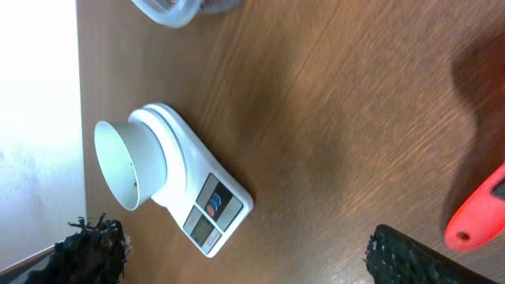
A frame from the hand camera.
[INFO] gripper advance to level with the scale at (207, 201) (m): 0.193
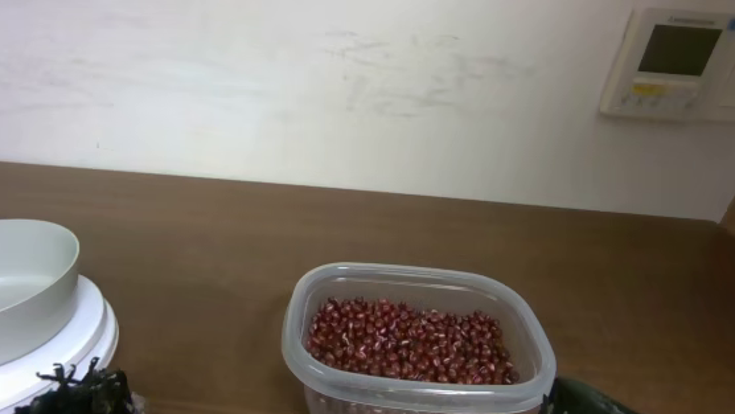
[INFO] gripper advance to level with the bowl at (0, 275) (m): 0.201
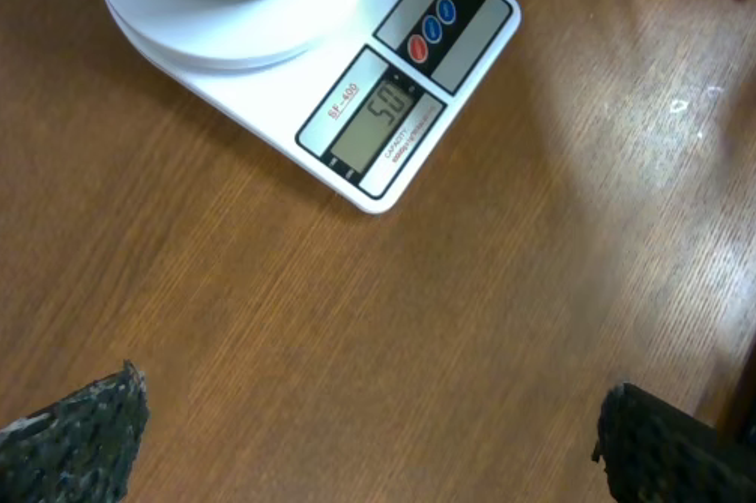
[INFO] gripper advance to level with the display at (388, 104) (m): 0.198
